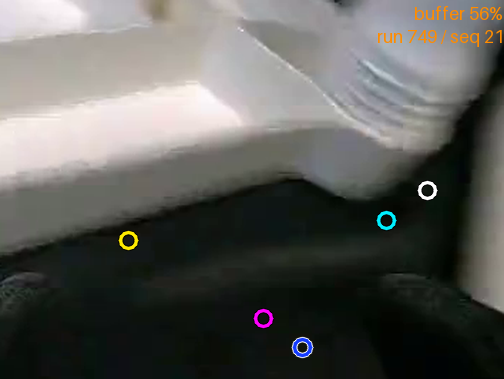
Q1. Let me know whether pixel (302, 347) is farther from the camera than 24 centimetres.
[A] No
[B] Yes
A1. [A] No

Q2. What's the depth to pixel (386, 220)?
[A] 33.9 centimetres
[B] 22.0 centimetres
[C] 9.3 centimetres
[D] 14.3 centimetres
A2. [B] 22.0 centimetres

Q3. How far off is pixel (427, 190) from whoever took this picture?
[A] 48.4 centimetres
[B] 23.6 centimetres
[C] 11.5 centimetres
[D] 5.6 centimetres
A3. [B] 23.6 centimetres

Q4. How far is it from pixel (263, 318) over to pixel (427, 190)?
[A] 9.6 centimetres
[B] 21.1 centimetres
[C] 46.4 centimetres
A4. [A] 9.6 centimetres

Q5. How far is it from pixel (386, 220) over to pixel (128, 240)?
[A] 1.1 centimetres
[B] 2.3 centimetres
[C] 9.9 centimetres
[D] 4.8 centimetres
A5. [C] 9.9 centimetres

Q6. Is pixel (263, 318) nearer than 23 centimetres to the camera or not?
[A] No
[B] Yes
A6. [B] Yes

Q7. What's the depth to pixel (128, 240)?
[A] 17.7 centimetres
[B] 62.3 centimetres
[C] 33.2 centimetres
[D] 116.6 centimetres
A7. [A] 17.7 centimetres

